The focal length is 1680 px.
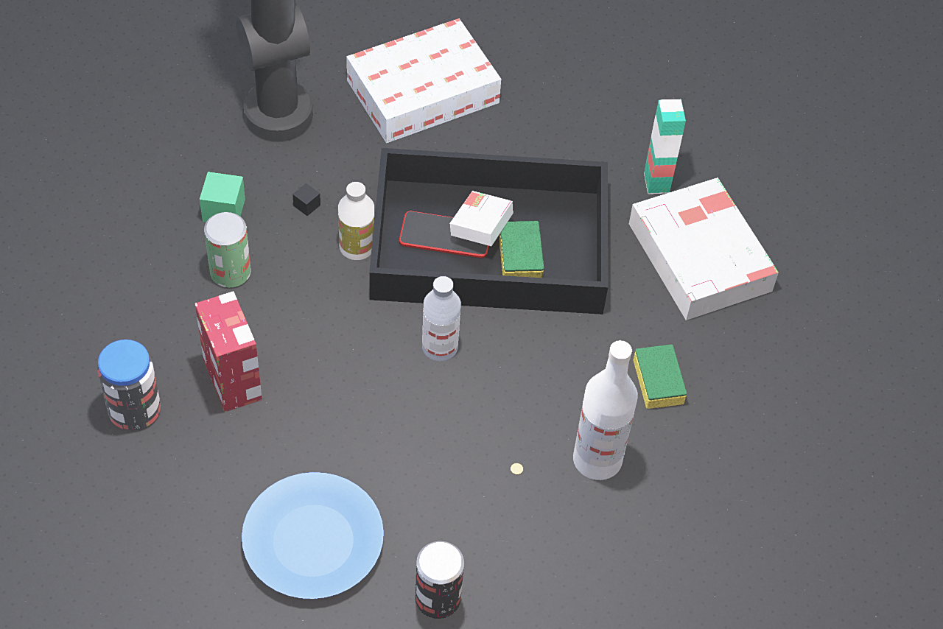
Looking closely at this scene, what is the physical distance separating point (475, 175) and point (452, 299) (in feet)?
1.17

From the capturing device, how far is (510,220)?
9.298ft

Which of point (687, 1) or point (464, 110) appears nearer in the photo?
point (464, 110)

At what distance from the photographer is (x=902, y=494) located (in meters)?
2.57

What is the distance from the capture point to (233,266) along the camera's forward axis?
105.67 inches

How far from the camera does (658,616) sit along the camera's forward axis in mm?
2434

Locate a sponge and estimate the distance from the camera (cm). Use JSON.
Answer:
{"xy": [521, 250], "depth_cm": 275.6}

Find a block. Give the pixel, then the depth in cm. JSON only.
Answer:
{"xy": [222, 195], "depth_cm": 276.5}

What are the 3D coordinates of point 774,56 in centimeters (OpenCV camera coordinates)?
(55.6, -47.3, 308.4)

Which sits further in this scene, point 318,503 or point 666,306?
point 666,306

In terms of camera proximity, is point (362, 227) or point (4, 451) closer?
point (4, 451)

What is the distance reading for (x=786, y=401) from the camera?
2.65 metres

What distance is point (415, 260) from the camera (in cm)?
277.7

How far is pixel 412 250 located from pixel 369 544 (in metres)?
0.55

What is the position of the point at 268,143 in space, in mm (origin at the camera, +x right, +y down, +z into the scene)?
(-351, -296, 2911)

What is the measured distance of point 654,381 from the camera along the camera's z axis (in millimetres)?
2627

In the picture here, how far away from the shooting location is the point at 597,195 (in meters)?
2.87

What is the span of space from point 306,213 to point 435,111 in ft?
0.98

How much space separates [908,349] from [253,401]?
1.05 m
